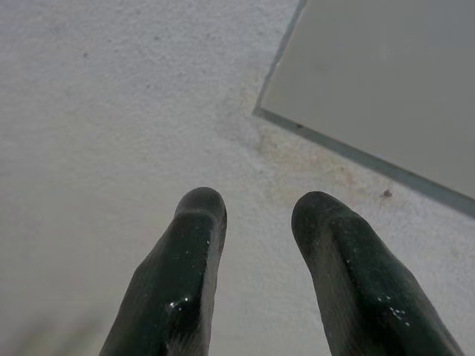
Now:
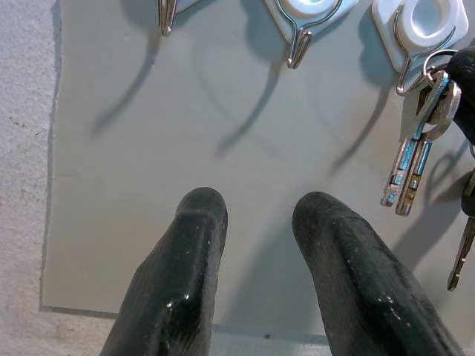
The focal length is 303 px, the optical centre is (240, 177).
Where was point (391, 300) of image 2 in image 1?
on the gripper
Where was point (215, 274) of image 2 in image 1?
on the gripper
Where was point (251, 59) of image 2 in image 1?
out of view
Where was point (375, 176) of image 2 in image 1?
out of view
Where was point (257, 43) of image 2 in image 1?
out of view
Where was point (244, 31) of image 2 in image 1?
out of view
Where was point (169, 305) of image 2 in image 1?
on the gripper
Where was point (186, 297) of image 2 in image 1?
on the gripper
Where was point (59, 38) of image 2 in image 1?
out of view
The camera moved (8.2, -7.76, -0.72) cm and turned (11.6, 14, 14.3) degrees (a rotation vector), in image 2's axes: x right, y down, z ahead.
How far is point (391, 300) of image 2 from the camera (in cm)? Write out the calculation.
In image 1: it moves with the camera, so can't triangulate
Depth ≈ 5.7 cm
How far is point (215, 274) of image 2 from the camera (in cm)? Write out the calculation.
In image 1: it moves with the camera, so can't triangulate
Depth ≈ 7.3 cm
